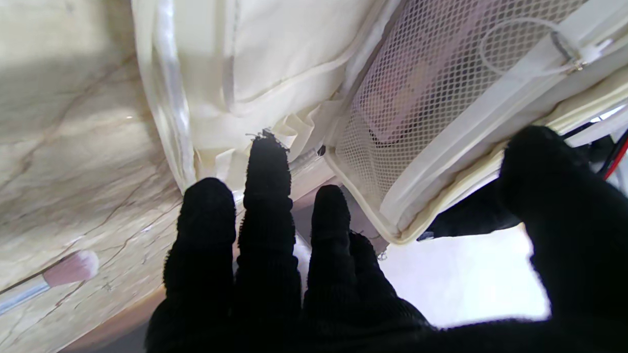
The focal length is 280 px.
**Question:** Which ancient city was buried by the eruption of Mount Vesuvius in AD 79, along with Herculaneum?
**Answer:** Pompeii

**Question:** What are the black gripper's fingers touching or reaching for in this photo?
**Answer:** The fingers are at the edge of an open cream-coloured case or bag.

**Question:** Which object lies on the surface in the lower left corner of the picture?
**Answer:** It is a makeup brush with soft pink bristles.

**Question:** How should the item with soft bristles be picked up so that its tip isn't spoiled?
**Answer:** Gently, by its handle

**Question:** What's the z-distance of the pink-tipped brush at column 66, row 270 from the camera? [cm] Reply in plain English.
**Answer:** Somewhere near 17.1cm.

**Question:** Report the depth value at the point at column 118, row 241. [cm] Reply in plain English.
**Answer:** It's roughly 20.6cm from the lens.

